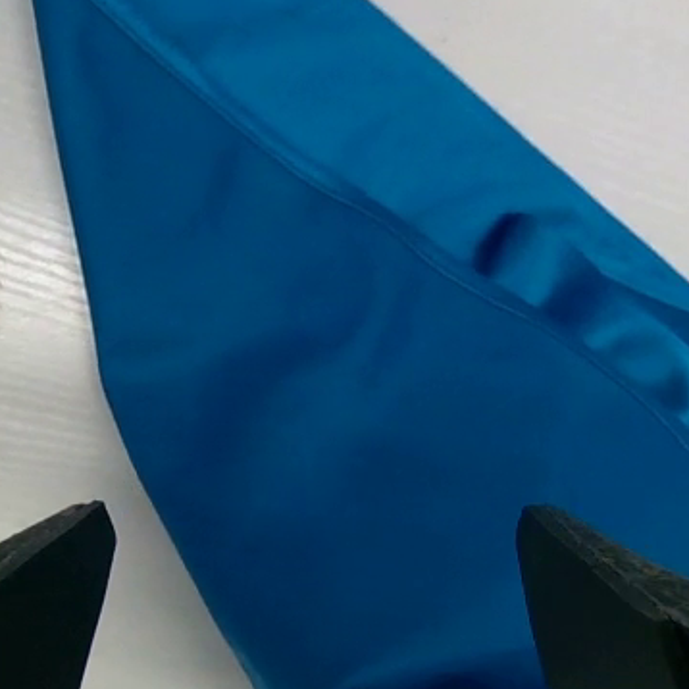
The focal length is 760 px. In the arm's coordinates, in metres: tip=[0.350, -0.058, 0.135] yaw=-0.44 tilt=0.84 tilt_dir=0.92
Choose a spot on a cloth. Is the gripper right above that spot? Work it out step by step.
Cloth: pixel (382, 337)
Spot straight below the gripper: (258, 465)
Gap right in the image ≈ 0.046 m
Gap up in the image ≈ 0.041 m
Image right, in the arm's axes = (cos(yaw), sin(yaw)) = (cos(-0.44), sin(-0.44)) = (0.905, -0.426)
Image up, in the arm's axes = (-sin(yaw), cos(yaw)) = (0.426, 0.905)
Move = gap right * image right + gap up * image up = 0.046 * (0.905, -0.426) + 0.041 * (0.426, 0.905) = (0.059, 0.018) m
Target = tip + move = (0.350, -0.058) + (0.059, 0.018) = (0.409, -0.040) m
Distance to move = sqrt(0.059^2 + 0.018^2) = 0.062 m
Lined up (within 0.02 m)? 0.062 >= 0.02, so no
